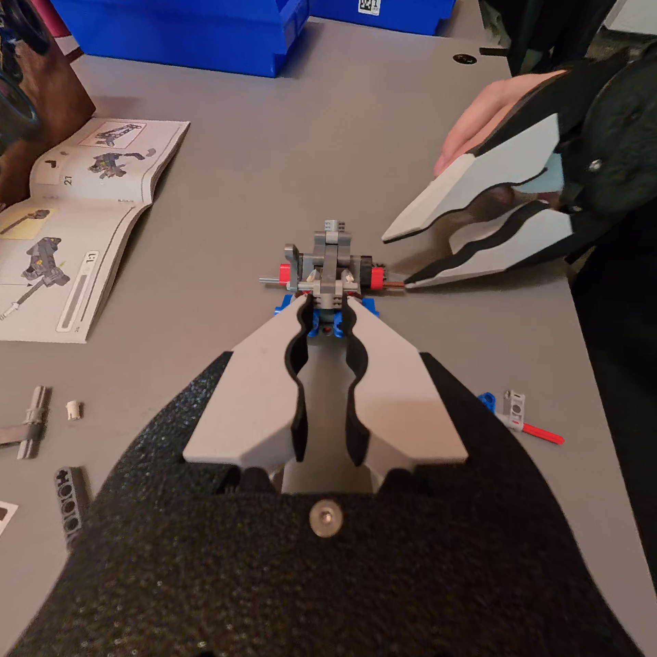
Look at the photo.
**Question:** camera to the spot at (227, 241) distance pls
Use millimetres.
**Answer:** 225 mm.

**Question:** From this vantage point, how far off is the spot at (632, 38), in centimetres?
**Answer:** 254 cm.

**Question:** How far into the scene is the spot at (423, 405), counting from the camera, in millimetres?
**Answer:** 77 mm.

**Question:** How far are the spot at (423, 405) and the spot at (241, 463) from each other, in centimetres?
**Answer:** 5 cm.

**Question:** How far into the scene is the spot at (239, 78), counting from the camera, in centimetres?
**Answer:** 36 cm.

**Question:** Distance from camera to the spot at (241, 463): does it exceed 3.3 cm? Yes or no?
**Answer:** Yes.

